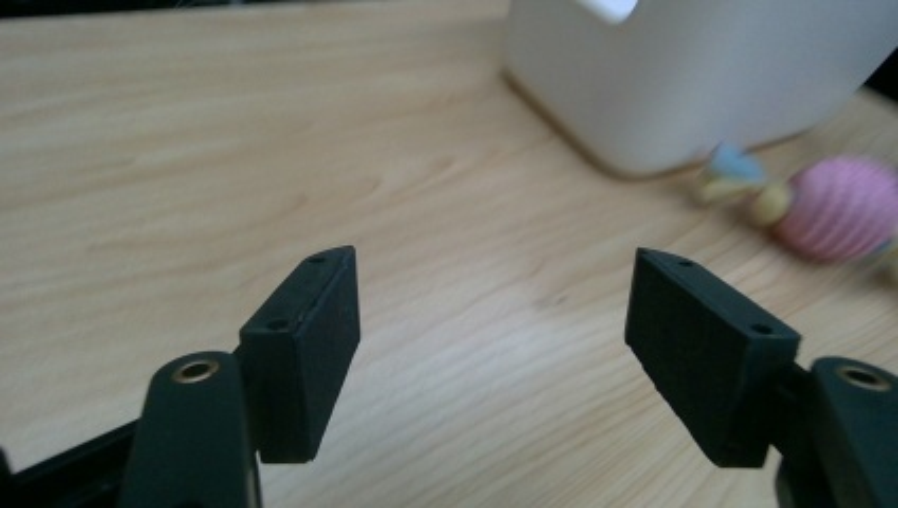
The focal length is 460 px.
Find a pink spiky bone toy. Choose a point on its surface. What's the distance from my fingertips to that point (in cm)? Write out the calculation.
Where the fingertips would meet: at (488, 284), depth ≈ 11.4 cm
Pink spiky bone toy: at (827, 212), depth ≈ 24.7 cm
Forward = object depth − fingertip depth = 24.7 − 11.4 = 13.3 cm
Right of the fingertips ≈ 19.5 cm
Down from the fingertips ≈ -3.0 cm
Distance = √(forward² + right² + down²) = √(13.3² + 19.5² + (-3.0)²) = 23.8 cm
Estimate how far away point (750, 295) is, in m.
0.251
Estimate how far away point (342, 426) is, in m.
0.175
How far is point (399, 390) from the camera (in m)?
0.188
